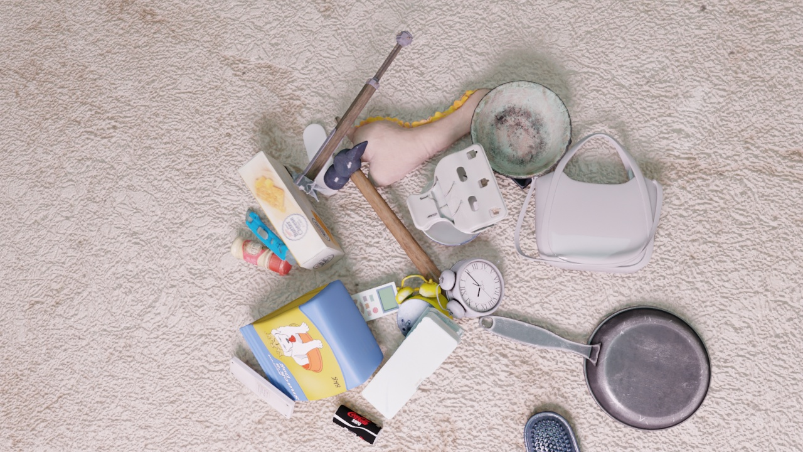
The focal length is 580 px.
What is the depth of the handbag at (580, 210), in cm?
89.7
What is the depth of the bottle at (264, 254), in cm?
101.7
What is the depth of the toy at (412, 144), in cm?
98.4
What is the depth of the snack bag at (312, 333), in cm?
93.6
